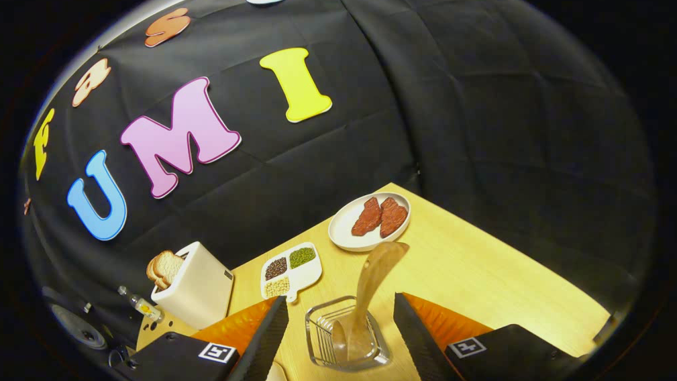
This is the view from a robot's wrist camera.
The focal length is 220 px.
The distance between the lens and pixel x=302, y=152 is 26.4 inches.
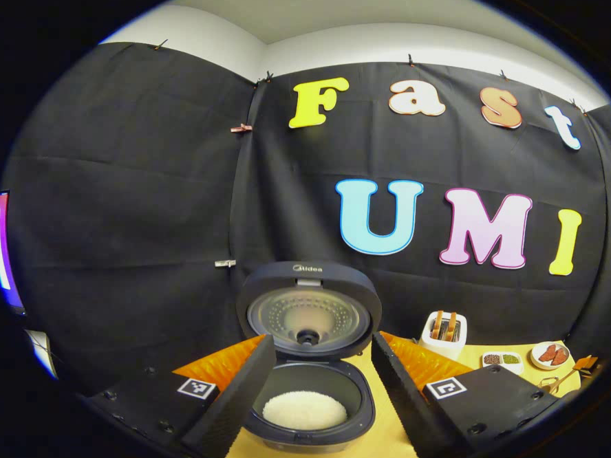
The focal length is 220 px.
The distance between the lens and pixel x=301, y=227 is 35.5 inches.
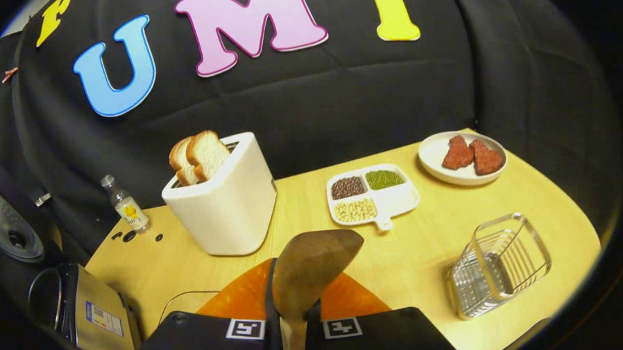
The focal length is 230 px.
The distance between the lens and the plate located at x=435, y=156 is 17.4 inches.
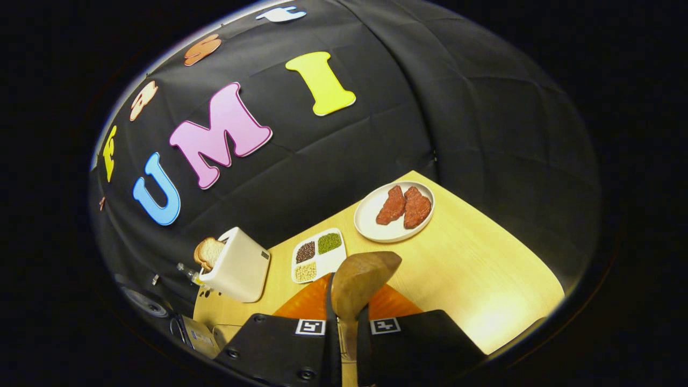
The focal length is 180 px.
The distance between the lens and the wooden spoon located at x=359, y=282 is 3.0 inches.
